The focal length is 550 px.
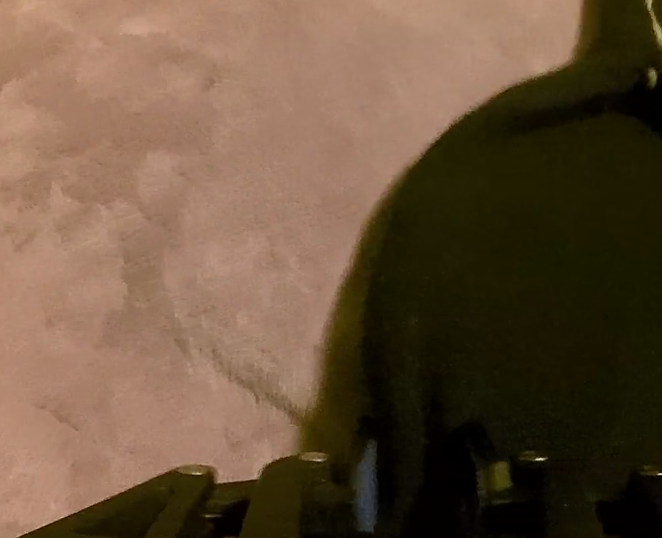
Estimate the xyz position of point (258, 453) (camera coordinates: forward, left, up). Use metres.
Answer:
(0.163, 0.023, -0.055)

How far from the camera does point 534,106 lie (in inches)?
9.79

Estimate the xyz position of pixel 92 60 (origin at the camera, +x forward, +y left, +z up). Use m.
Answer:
(0.221, 0.110, 0.093)

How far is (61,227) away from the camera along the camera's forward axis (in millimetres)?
181

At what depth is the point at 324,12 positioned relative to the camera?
28.0 cm

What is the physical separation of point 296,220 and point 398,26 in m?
0.154

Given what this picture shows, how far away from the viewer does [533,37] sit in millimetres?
330

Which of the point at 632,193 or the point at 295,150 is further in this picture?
the point at 632,193

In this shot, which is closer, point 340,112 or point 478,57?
point 340,112

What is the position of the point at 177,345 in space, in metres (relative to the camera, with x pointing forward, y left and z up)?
(0.173, 0.050, -0.024)

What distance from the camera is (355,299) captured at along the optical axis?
0.196 meters

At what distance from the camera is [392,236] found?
0.201 meters

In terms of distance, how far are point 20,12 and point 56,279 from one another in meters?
0.157

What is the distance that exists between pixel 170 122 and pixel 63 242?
0.218ft

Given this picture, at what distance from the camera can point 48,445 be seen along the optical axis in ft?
0.480

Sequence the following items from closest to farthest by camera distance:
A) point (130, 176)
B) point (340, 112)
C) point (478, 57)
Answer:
point (130, 176), point (340, 112), point (478, 57)

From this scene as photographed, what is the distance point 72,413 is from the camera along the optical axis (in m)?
0.153

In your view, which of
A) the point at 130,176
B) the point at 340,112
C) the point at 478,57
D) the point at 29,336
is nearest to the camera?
the point at 29,336

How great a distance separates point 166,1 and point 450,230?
0.186m

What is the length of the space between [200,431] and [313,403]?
38 millimetres

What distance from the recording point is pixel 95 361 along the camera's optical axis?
0.163 meters

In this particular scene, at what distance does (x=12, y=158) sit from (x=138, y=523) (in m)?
0.166

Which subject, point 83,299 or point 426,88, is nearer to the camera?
point 83,299
